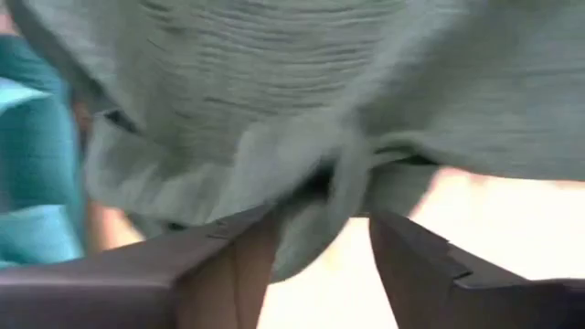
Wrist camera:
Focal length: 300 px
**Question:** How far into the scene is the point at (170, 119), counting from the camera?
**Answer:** The camera is 17.8 cm from the point at (170, 119).

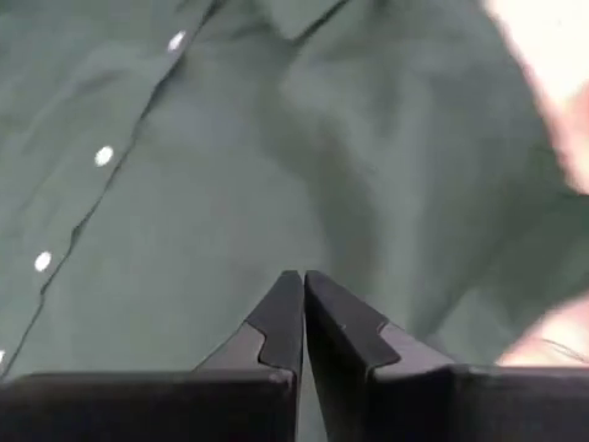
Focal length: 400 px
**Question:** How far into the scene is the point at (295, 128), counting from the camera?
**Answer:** The camera is 24.8 cm from the point at (295, 128).

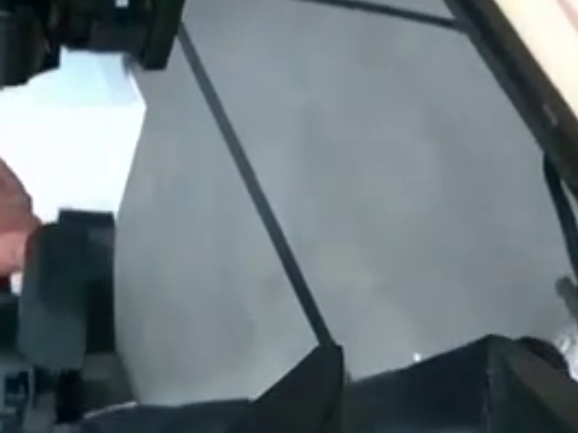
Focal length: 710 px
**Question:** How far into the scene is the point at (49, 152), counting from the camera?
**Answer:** The camera is 268.4 cm from the point at (49, 152).

